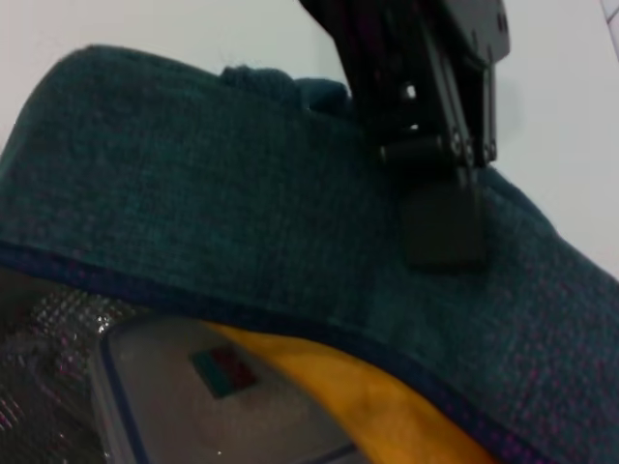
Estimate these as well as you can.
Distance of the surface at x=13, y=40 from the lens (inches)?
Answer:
Its depth is about 13.9 in.
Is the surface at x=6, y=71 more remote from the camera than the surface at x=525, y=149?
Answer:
no
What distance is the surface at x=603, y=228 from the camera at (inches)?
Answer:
Roughly 17.0 in.
